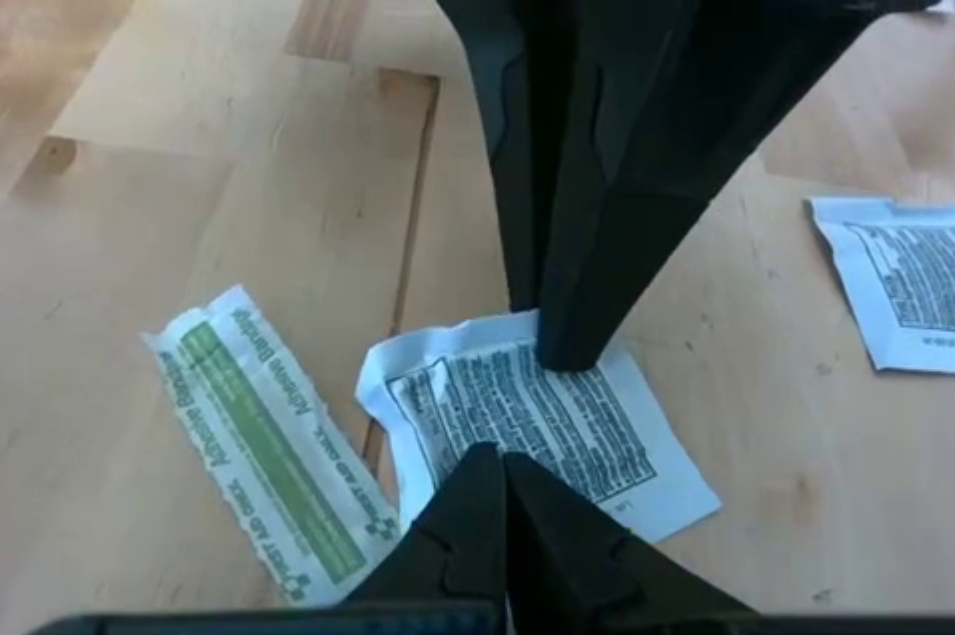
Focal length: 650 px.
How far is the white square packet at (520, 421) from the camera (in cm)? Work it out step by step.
Real size: about 5.7 cm
Edges: (369, 412), (674, 432)
Size in the image = sqrt((674 - 369)^2 + (432 - 412)^2) = 306 px
Distance = focal length * real size / size in the image = 650 * 5.7 / 306 = 12.1 cm
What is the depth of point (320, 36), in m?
0.178
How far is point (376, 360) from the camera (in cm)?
12.0
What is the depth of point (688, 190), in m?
0.102
